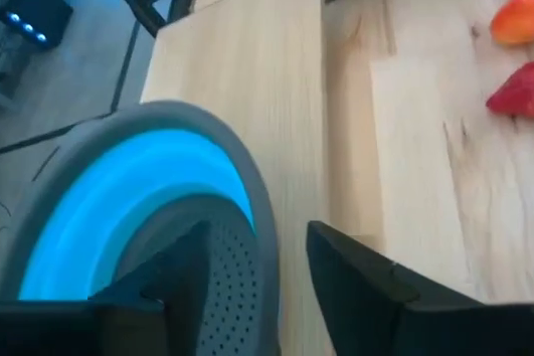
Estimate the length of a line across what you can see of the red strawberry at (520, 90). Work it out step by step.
Physical size ~ 2.7 cm
Opposite edges: (520, 68), (520, 115)
Size in the image = 115 - 68 = 47 px
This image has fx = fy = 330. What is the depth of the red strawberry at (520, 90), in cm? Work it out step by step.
Depth = focal length * physical size / size in the image = 330 * 2.7 / 47 = 19.0 cm
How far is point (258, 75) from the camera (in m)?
0.270
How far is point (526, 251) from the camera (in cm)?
17.8
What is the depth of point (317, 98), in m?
0.233
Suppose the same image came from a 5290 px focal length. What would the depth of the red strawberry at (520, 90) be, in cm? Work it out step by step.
Depth = focal length * physical size / size in the image = 5290 * 2.7 / 47 = 303.9 cm
